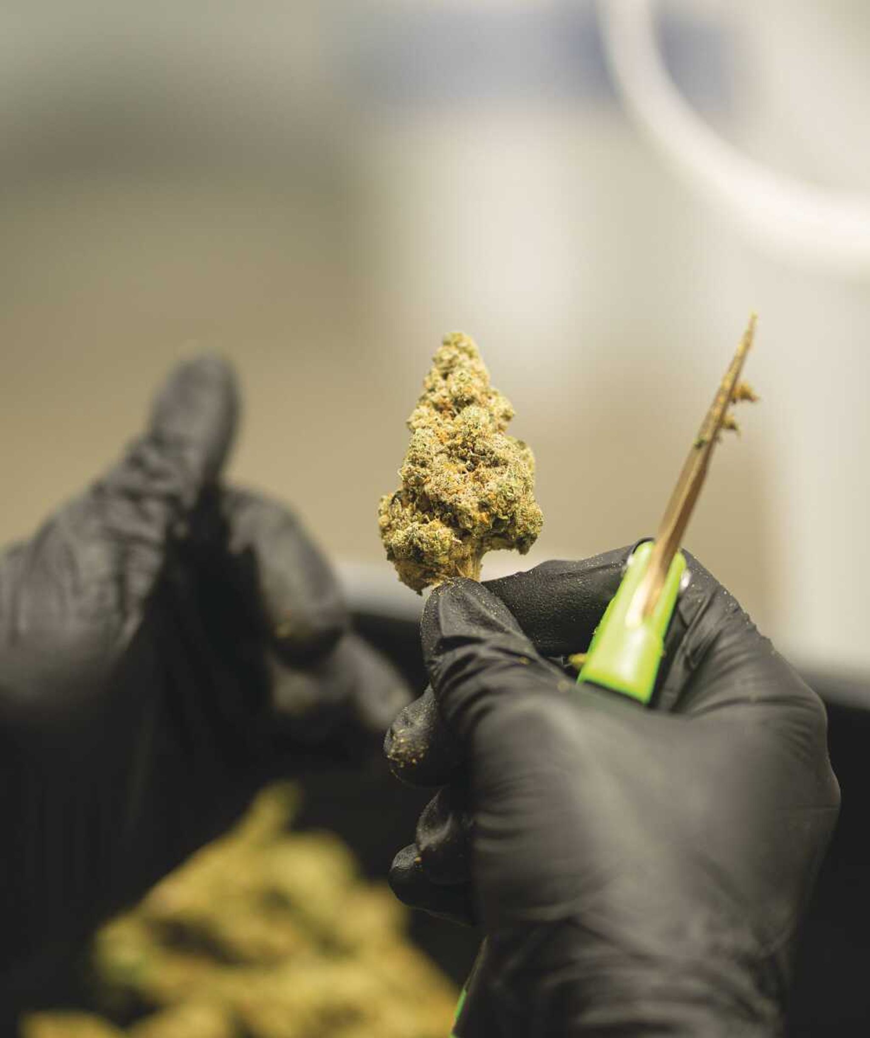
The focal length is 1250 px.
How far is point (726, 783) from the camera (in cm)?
23.6
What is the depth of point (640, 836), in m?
0.230
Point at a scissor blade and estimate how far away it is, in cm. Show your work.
Location: (688, 486)
Edges: (636, 621), (755, 316)
Size in pixels = √((755 − 636)² + (621 − 316)²) = 327 px
Real size ≈ 6.5 cm
Depth = focal length × real size ÷ size in pixels = 1250 × 6.5 ÷ 327 = 24.8 cm
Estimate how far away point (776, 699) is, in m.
0.250
